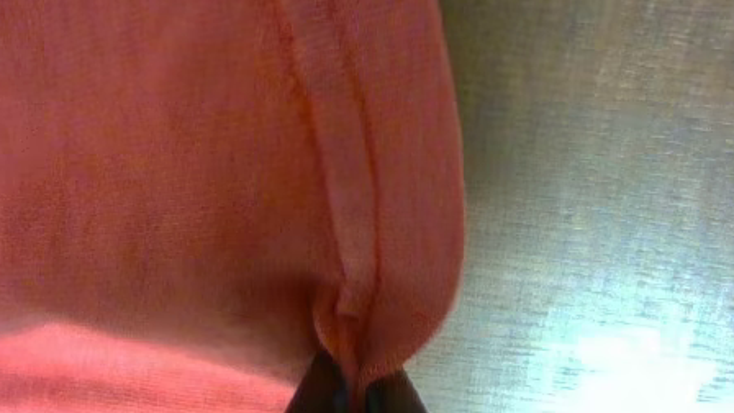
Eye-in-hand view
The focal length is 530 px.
In this image, is pixel (67, 292) over 3 inches away from the camera?
(a) No
(b) Yes
b
How far is pixel (508, 48) to pixel (566, 63)?
0.3 inches.
what is distance of pixel (300, 15) to the camera
(a) 19.7 inches
(b) 3.3 inches
(c) 6.0 inches
(d) 10.9 inches
b
How far away does pixel (720, 363) sit from the point where this was shot?
(a) 3.6 inches
(b) 7.5 inches
a
